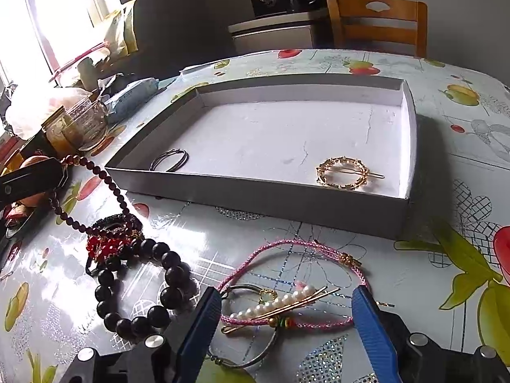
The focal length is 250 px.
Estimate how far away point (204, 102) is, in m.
0.339
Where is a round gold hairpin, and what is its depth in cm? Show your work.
Location: (359, 168)
Edge pixels: (316, 171), (382, 174)
Span in the image = √((382 - 316)² + (174 - 171)²) = 66 px
True span ≈ 5.0 cm
Distance from the camera = focal length × true span / span in the image = 250 × 5.0 / 66 = 18.9 cm
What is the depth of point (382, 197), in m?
0.126
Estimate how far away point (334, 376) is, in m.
0.109
